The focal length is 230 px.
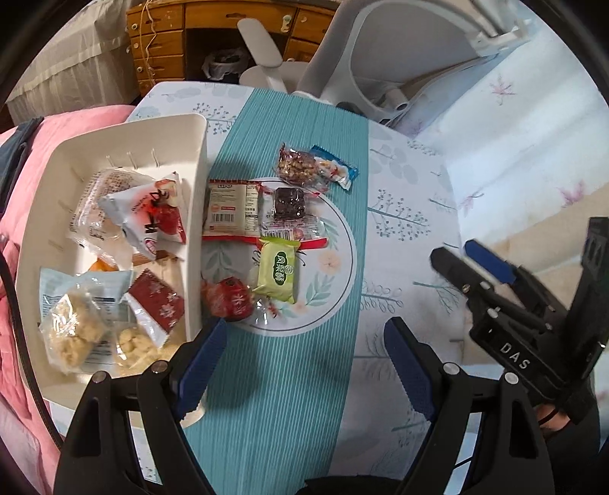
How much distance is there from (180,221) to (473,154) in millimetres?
545

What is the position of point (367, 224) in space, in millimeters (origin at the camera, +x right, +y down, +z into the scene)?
(93, -49, 330)

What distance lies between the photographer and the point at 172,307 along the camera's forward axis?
7.78 inches

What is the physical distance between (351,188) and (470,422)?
453mm

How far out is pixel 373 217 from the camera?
13.25 inches

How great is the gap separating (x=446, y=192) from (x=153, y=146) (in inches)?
20.60

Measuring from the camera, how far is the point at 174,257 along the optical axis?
0.238 metres

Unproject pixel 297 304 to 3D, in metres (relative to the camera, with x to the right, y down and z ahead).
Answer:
(-0.007, 0.054, 0.274)

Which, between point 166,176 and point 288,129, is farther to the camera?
point 288,129

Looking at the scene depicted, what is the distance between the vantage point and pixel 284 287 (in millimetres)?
257

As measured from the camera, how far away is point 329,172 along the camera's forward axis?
0.315 m

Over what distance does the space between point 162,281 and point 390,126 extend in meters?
0.730

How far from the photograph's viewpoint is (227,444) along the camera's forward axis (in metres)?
0.205

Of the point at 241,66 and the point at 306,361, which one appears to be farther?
the point at 241,66

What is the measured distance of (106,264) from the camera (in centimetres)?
20.4

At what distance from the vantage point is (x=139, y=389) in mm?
58

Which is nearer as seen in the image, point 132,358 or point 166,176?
point 132,358

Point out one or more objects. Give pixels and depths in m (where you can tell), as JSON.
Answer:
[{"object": "pink blanket", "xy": [15, 236]}, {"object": "nut bar", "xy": [299, 167], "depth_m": 0.290}, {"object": "dark brownie", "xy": [289, 202], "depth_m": 0.286}, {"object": "red wrapped candy", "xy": [228, 297], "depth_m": 0.225}, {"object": "white tray", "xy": [196, 213]}, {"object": "blue-white candy", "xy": [335, 171], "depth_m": 0.312}]
